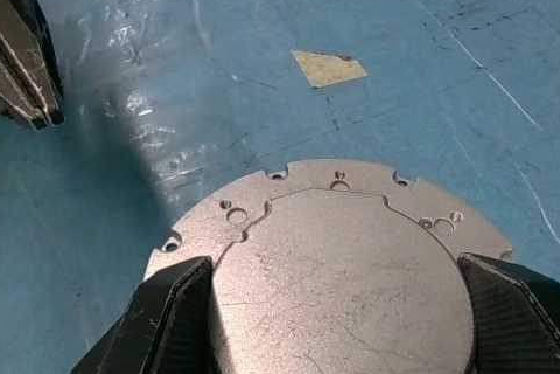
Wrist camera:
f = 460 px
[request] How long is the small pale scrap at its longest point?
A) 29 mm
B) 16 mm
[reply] A
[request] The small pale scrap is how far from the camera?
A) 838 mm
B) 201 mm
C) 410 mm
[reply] B
